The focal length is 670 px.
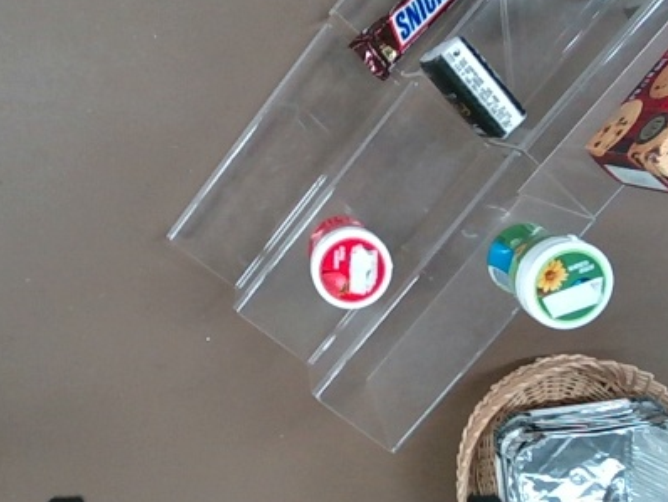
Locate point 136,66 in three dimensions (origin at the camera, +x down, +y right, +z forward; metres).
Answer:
(-0.152, -0.163, 0.553)

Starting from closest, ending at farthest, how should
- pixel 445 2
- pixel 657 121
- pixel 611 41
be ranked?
pixel 657 121 < pixel 445 2 < pixel 611 41

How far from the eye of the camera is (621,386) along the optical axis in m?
0.60

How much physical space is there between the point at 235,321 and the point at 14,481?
0.26m

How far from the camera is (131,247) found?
58.1 cm

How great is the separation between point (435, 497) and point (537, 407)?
0.14m

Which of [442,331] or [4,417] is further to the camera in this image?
[4,417]

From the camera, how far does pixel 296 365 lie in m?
0.62

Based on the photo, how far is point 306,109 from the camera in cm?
56.9

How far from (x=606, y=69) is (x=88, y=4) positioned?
1.339 ft

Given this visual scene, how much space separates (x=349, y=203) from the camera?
58.7 centimetres

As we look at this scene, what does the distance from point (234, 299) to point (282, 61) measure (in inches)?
8.29

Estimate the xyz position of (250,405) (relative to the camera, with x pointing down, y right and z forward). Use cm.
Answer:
(14.5, -7.8, 61.9)

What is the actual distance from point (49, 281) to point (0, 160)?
10.9 cm

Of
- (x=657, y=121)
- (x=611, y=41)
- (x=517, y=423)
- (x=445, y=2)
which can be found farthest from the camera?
(x=517, y=423)

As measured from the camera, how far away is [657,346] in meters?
0.64

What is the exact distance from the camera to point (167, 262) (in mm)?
586

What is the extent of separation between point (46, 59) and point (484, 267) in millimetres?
389

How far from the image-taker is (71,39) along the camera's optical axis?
0.55 m

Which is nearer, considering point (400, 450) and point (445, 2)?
point (445, 2)

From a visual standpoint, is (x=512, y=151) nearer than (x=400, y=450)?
Yes

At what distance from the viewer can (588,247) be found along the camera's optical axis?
14.64 inches

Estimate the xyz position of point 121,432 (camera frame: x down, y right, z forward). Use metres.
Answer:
(0.170, -0.198, 0.614)
